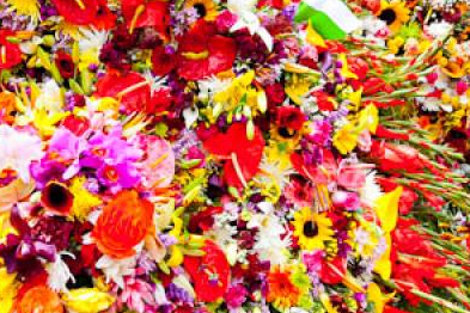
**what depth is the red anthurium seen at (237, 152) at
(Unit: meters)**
1.35 m

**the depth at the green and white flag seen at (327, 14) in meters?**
1.42 m

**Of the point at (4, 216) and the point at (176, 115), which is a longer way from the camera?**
The point at (176, 115)

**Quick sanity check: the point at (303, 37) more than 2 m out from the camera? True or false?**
False

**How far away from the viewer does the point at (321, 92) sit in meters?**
1.45 m

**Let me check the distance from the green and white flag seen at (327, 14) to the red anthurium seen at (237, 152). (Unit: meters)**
0.37 m

